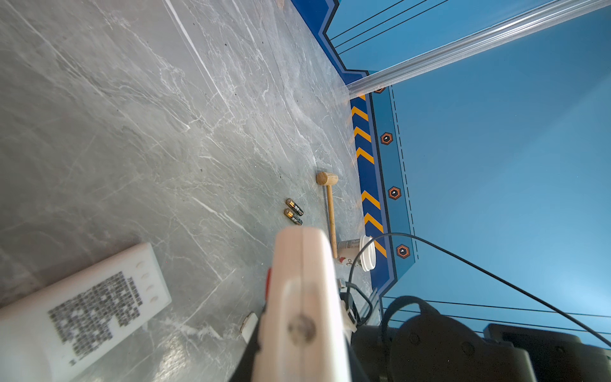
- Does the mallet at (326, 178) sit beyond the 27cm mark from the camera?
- yep
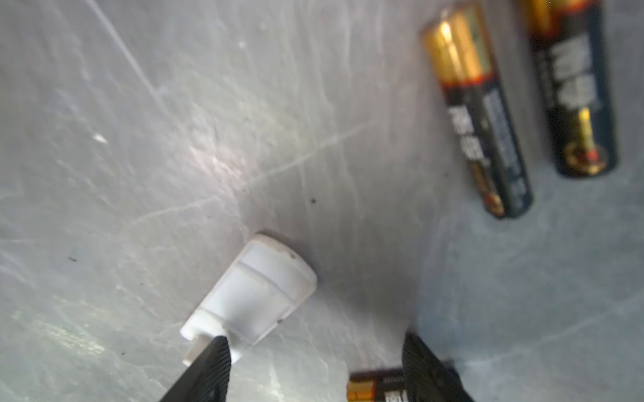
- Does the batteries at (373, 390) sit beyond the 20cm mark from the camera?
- nope
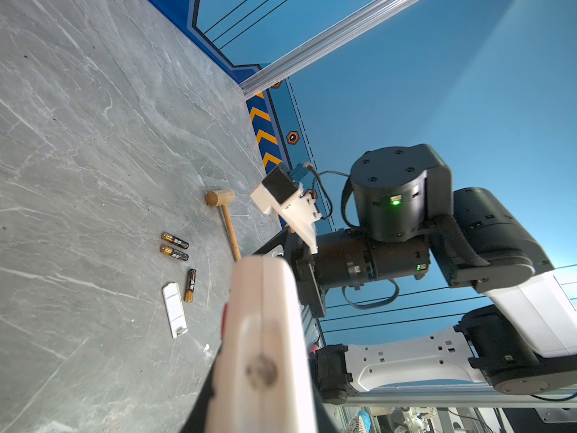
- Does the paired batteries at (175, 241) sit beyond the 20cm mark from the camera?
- yep
